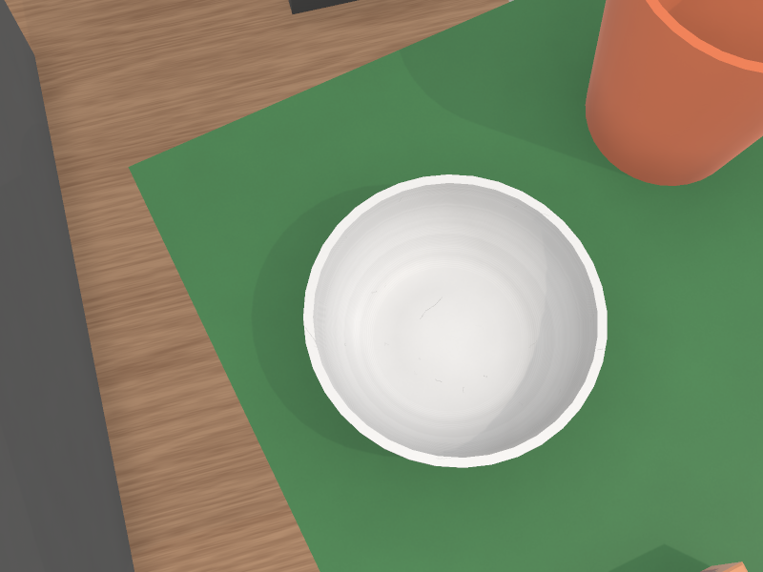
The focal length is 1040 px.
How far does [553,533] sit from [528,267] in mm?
88

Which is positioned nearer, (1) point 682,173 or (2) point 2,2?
(1) point 682,173

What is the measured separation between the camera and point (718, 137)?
32.2 cm

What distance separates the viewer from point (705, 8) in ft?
1.195

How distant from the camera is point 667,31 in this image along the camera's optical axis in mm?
278

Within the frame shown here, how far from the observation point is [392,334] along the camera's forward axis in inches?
13.71

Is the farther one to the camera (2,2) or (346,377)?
(2,2)

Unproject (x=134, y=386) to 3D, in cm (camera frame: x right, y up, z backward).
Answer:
(-26.7, -10.9, -112.3)

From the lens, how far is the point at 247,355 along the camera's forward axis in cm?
34.9

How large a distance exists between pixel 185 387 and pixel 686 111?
0.886 m

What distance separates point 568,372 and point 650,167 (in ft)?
0.265

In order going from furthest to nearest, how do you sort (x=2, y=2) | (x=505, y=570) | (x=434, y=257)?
(x=2, y=2)
(x=434, y=257)
(x=505, y=570)

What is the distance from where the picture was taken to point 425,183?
0.335 m

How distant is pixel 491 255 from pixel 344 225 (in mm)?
56

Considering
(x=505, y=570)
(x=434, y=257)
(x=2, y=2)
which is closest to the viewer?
(x=505, y=570)

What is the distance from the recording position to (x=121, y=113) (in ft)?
4.009

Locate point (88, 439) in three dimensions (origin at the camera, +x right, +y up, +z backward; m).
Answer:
(-0.282, -0.148, -0.995)

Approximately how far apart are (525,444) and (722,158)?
0.395 ft

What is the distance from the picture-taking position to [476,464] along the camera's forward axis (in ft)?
1.010

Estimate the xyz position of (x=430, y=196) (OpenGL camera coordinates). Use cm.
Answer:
(1.6, 2.9, -34.2)

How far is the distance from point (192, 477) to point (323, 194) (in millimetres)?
786

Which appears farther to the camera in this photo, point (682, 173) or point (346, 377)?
point (682, 173)

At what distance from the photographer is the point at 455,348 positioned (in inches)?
13.68
